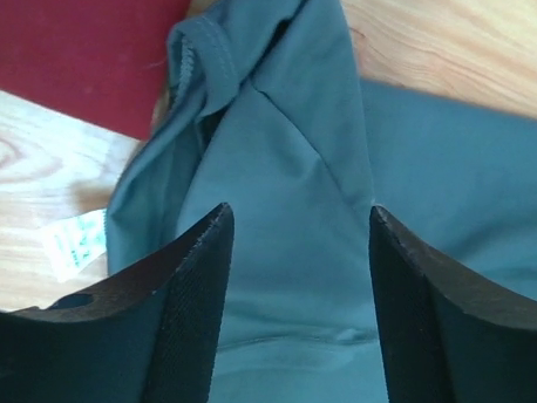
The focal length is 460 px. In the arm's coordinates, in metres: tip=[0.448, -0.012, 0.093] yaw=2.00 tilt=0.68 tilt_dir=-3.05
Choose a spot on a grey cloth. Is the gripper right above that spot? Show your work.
Grey cloth: pixel (276, 131)
Spot straight below the gripper: (265, 174)
Gap right in the picture ≈ 0.005 m
Gap up in the picture ≈ 0.020 m
Picture right, in the arm's axes = (cos(yaw), sin(yaw)) = (cos(2.00), sin(2.00)) = (-0.416, 0.909)
Picture up, in the arm's axes = (-sin(yaw), cos(yaw)) = (-0.909, -0.416)
Move = gap right × picture right + gap up × picture up = 0.005 × (-0.416, 0.909) + 0.020 × (-0.909, -0.416) = (-0.020, -0.004) m
Target = tip + move = (0.448, -0.012) + (-0.020, -0.004) = (0.428, -0.016) m
Length of the move = √((-0.020)² + (-0.004)²) = 0.02040 m
Lined up (within 0.02 m)? 0.02040 ≥ 0.02, so no
